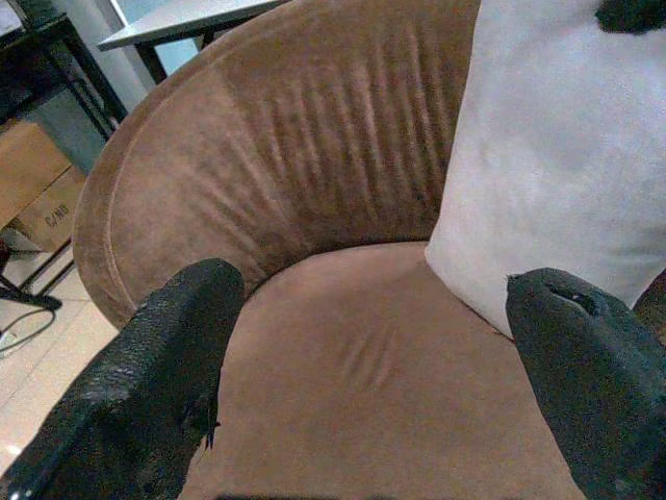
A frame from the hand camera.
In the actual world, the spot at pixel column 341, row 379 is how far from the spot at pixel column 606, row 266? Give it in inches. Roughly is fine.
12 in.
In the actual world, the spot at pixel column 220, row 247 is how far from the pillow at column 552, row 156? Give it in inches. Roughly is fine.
19 in.
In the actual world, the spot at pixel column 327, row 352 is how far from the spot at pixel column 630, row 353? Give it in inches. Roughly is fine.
20 in.
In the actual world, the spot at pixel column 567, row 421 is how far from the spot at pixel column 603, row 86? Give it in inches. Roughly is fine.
12 in.
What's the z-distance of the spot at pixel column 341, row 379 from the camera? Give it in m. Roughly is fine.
0.53 m.
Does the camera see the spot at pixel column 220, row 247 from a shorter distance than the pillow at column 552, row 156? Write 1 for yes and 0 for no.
0
